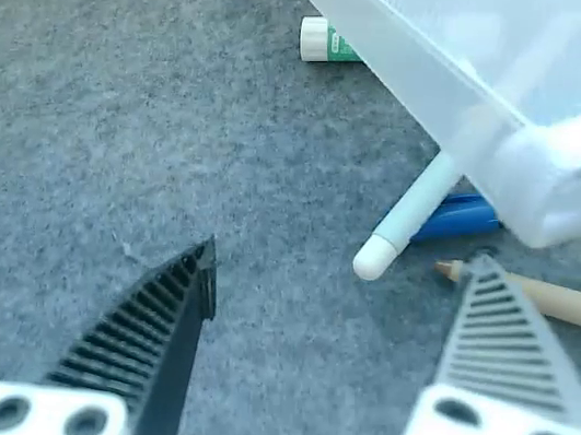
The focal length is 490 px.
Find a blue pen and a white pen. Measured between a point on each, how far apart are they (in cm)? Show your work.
Blue pen: at (457, 219), depth ≈ 19.4 cm
White pen: at (411, 214), depth ≈ 18.9 cm
Offset across the image ≈ 2.0 cm
Depth offset = 19.4 − 18.9 = 0.5 cm
Distance = √(offset across the image² + depth offset²) = √(2.0² + 0.5²) = 2.1 cm
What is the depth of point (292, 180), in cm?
22.1
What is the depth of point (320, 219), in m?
0.212
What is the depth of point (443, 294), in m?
0.191
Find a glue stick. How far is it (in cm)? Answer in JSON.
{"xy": [327, 39], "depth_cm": 23.1}
